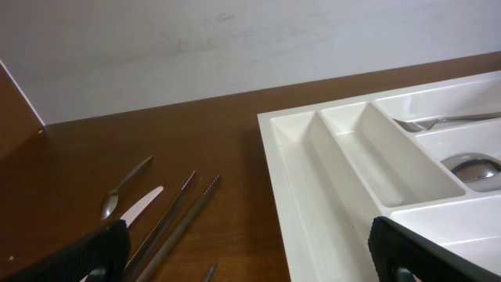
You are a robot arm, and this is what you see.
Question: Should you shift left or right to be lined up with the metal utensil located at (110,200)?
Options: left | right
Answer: left

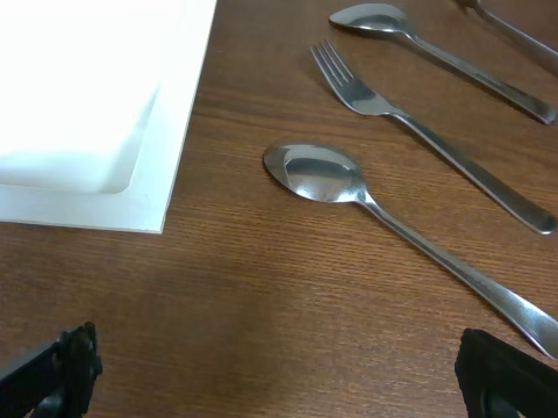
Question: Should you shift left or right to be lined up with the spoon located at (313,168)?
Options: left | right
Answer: right

